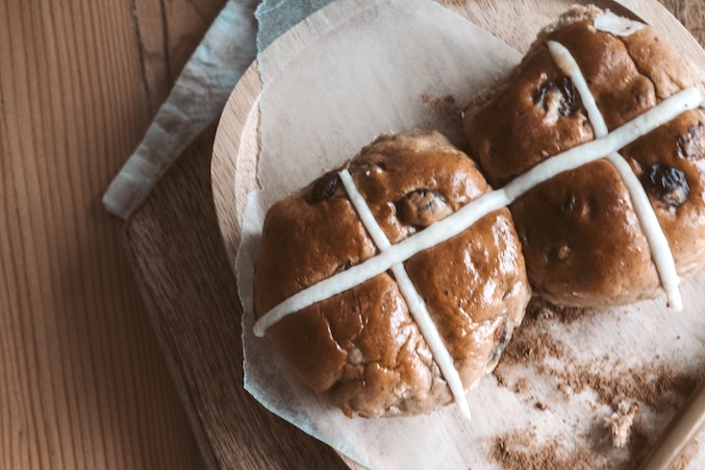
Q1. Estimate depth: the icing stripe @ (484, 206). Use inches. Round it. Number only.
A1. 12

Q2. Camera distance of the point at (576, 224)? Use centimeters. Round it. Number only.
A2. 30

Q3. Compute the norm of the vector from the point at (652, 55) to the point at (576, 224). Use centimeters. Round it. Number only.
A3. 5

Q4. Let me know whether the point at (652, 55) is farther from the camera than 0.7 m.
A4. no

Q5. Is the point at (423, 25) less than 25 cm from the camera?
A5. no

